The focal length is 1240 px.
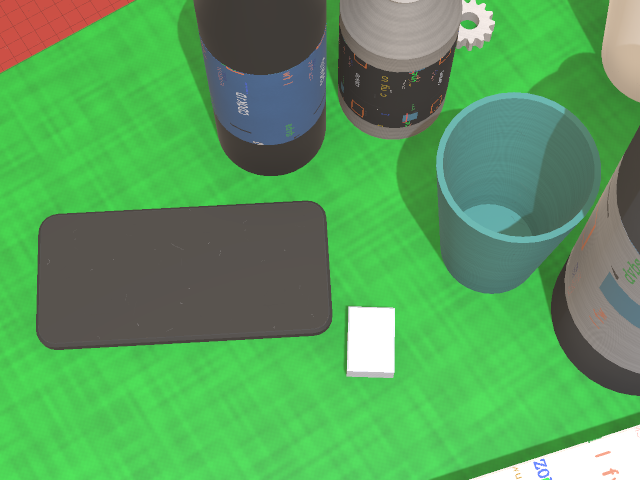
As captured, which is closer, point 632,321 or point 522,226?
point 632,321

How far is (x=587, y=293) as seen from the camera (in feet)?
1.87

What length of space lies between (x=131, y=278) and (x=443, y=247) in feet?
0.53

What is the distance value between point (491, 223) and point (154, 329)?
0.19m

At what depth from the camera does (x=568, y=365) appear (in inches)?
25.10

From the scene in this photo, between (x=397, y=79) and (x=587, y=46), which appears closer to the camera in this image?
(x=397, y=79)

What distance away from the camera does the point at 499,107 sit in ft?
1.90

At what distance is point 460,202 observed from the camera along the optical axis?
25.59 inches

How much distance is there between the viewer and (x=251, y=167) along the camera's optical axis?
669 millimetres

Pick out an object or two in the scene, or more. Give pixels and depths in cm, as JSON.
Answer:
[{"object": "block", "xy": [371, 342], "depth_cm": 62.9}, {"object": "gear", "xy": [481, 23], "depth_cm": 69.9}]

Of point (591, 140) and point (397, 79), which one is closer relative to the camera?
point (591, 140)

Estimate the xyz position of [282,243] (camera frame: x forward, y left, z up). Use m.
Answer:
(0.653, 0.020, -0.002)

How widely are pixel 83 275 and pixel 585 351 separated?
258mm

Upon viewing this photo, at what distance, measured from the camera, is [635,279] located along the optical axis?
51.1 centimetres

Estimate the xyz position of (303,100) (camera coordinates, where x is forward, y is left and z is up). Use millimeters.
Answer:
(606, 8, 68)

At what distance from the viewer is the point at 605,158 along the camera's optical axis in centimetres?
67.9

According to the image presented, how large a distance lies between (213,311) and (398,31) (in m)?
0.17

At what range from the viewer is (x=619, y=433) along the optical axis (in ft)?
1.94
